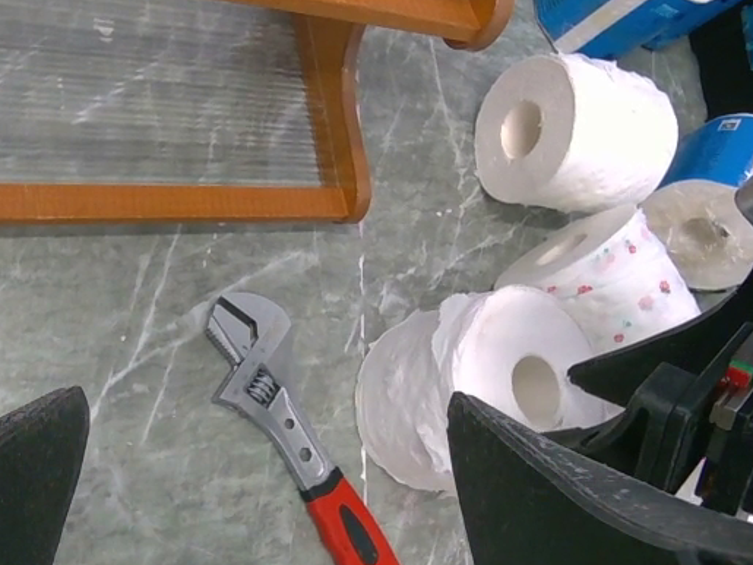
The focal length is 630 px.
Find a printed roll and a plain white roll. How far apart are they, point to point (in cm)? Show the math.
Printed roll: pixel (717, 246), depth ≈ 51.2 cm
Plain white roll: pixel (578, 132), depth ≈ 41.4 cm
Gap across the image ≈ 17.1 cm
Depth gap = 51.2 − 41.4 = 9.8 cm
Total distance = √(gap across the image² + depth gap²) = √(17.1² + 9.8²) = 19.7 cm
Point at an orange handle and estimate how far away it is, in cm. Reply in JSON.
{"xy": [350, 532], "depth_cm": 37.1}
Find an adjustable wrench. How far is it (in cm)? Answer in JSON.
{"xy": [247, 325], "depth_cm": 37.1}
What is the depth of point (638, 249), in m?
0.401
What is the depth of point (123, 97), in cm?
37.8
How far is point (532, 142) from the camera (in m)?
0.459
